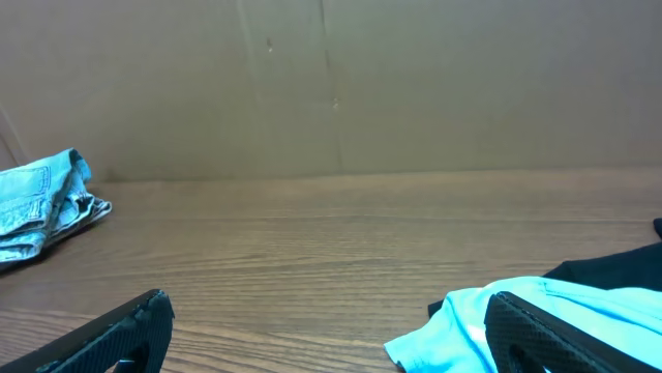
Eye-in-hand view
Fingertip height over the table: 19.0 cm
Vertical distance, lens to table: 26.1 cm
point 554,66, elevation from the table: 16.6 cm
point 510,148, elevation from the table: 3.5 cm
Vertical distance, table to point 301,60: 21.6 cm
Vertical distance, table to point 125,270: 0.0 cm
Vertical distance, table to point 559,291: 2.4 cm
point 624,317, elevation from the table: 1.6 cm
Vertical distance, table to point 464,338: 1.7 cm
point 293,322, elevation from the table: 0.0 cm
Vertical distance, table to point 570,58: 17.5 cm
